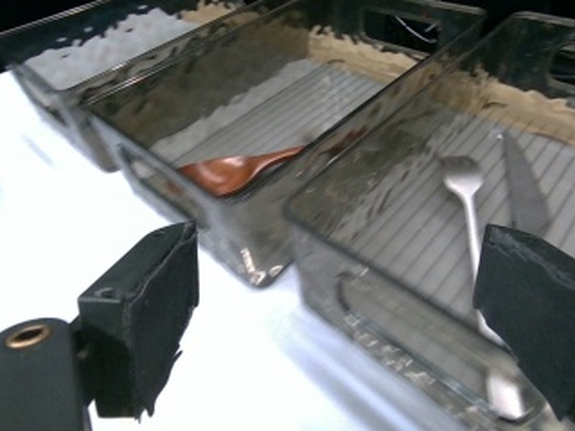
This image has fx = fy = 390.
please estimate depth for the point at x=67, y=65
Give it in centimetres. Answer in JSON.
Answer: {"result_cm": 40.6}
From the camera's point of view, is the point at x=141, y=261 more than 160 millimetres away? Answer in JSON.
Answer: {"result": false}
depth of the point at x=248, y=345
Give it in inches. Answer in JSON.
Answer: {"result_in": 8.3}
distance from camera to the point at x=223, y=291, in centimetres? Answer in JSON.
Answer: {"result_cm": 23.6}
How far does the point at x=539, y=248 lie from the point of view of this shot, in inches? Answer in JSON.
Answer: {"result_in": 3.2}
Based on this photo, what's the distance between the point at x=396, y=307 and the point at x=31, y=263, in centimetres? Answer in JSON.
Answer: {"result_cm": 24.9}
